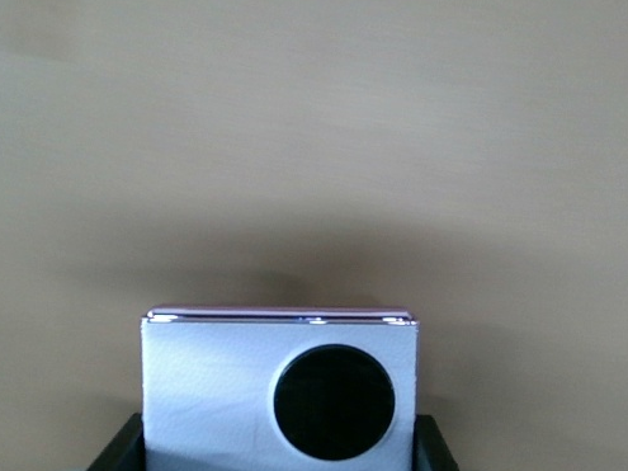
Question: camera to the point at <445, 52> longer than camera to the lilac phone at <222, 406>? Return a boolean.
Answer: true

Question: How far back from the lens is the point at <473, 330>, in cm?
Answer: approx. 17.2 cm

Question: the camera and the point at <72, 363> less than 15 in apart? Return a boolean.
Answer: true

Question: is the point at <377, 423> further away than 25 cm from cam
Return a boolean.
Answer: false

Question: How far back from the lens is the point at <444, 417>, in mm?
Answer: approx. 177 mm

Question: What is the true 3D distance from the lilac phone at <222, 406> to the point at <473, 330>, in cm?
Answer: approx. 9.3 cm

